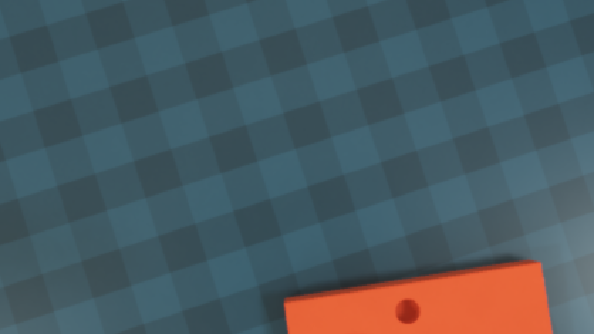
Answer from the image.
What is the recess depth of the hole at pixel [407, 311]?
0.7 cm.
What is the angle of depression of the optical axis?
86 degrees.
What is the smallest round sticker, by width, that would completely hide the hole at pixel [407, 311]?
1.0 cm.
